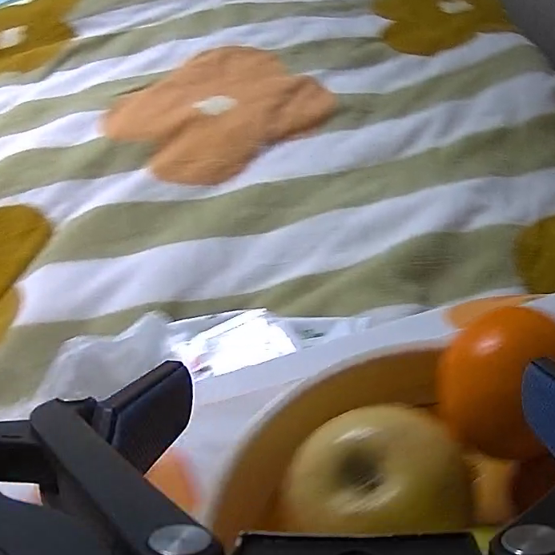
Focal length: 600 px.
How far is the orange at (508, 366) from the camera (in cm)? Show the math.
Physical span ≈ 5.7 cm
Endpoints: (472, 448), (534, 309)
Span in the image = sqrt((534 - 472)^2 + (448 - 309)^2) = 152 px
Depth = focal length * physical span / span in the image = 600 * 5.7 / 152 = 22.5 cm
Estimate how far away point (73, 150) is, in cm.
67.1
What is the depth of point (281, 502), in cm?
22.7
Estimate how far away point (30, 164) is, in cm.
65.1
